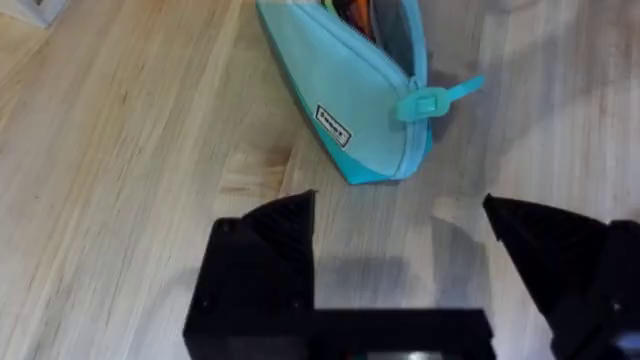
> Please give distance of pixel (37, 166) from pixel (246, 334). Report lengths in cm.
28.6 centimeters
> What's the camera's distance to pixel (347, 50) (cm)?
22.1 centimeters
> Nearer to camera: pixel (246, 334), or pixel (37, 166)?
pixel (246, 334)
